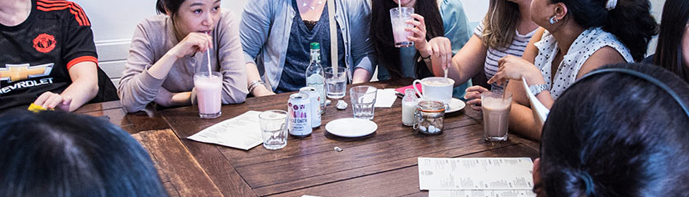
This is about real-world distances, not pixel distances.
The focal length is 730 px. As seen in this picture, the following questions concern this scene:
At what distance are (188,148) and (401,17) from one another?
1042 mm

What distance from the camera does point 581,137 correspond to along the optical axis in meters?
0.90

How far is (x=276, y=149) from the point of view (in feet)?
6.83

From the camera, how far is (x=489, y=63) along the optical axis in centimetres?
289

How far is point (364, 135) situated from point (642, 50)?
0.92 metres

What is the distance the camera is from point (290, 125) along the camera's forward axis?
2.17 metres

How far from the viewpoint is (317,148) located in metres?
2.09

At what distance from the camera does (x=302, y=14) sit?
3347mm

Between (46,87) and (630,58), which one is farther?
(46,87)

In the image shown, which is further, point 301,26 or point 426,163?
point 301,26

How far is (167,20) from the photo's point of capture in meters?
2.72

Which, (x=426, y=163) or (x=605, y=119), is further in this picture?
(x=426, y=163)

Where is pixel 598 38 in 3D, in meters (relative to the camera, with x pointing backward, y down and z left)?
(-2.17, -0.18, -0.77)

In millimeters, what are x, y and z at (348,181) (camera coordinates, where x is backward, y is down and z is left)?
(-1821, 206, -11)

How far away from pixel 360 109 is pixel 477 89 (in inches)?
16.3

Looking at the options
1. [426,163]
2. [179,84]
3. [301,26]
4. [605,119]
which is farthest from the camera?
[301,26]

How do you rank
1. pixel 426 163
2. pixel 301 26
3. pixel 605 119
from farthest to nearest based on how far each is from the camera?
pixel 301 26, pixel 426 163, pixel 605 119

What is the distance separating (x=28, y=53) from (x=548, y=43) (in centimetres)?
192

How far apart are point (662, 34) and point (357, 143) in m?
0.88

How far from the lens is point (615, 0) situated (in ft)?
6.92

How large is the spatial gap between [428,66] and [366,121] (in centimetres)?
77

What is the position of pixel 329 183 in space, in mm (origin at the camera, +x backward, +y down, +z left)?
(-1811, 209, 36)

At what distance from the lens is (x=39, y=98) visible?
243 cm
